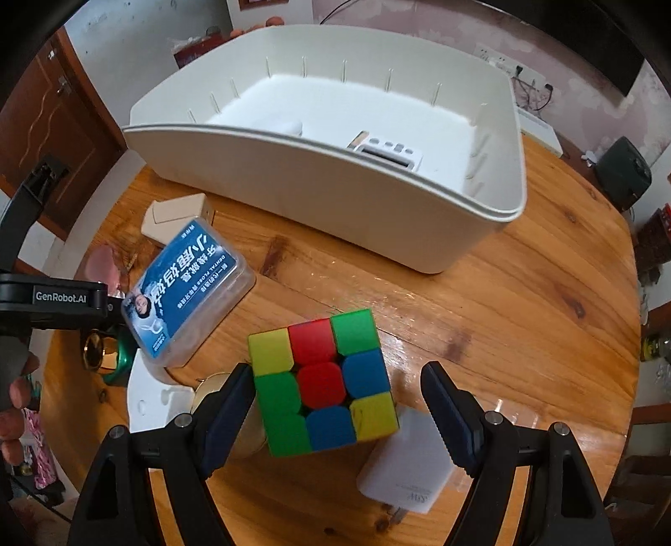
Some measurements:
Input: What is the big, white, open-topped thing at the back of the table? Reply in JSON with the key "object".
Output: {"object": "white plastic bin"}
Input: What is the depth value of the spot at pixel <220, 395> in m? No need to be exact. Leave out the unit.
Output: 0.08
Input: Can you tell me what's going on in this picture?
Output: An open black gripper is over a wooden table that holds a colourful puzzle cube, a large white bin, a clear plastic box with a blue label and some small white items.
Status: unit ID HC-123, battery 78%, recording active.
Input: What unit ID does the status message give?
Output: The unit ID is HC-123.
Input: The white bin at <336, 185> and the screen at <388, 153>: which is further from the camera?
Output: screen
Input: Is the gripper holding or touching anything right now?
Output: The gripper doesn't appear to be holding anything; its jaws are open on either side of a colourful puzzle cube.
